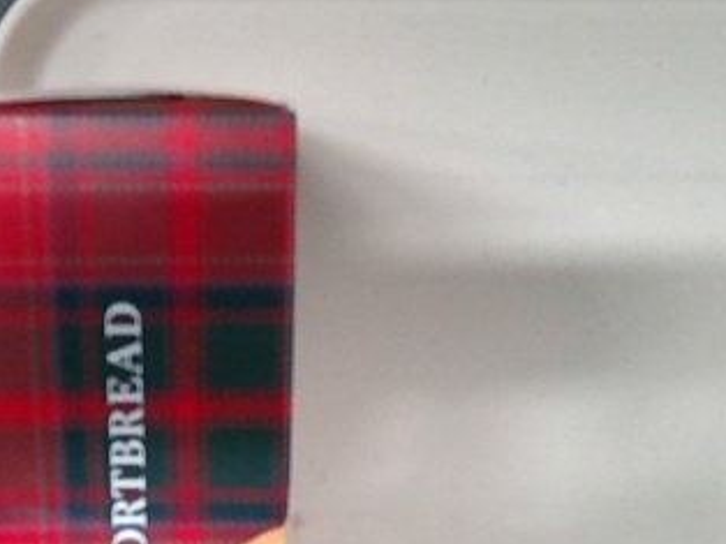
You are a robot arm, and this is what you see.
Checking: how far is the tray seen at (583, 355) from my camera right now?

22.3 cm.

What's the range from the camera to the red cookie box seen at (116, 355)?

10.1 cm.

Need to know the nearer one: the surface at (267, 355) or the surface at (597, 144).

The surface at (267, 355).

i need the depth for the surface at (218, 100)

10.2 cm.

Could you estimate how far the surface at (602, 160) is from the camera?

21.9 cm.

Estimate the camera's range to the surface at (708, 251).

22.7 cm.

